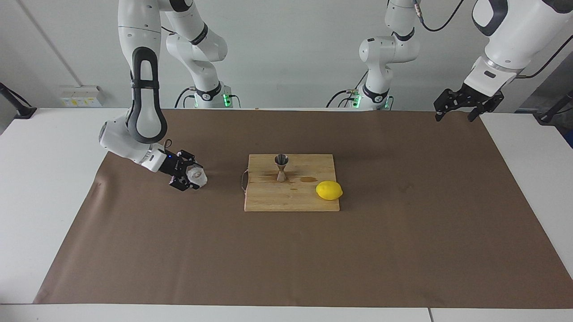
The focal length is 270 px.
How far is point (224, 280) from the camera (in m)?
0.82
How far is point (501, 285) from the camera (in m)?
0.83
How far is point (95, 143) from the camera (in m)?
1.12
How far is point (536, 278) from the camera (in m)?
0.84
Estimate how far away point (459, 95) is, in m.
0.68
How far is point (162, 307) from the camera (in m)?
0.78
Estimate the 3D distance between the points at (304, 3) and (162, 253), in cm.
138.0
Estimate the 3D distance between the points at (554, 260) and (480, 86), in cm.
71.3
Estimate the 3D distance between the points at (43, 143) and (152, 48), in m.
0.75
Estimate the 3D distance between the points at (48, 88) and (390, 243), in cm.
232.8
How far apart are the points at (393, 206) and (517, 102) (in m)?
1.87
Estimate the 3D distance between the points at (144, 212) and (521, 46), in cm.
110.0
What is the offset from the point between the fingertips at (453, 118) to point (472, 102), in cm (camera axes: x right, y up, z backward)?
0.3, 2.9, 7.5
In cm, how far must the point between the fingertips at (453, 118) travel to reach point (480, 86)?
20.3
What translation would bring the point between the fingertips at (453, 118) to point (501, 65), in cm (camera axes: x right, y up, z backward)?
-2.4, 7.9, 20.3
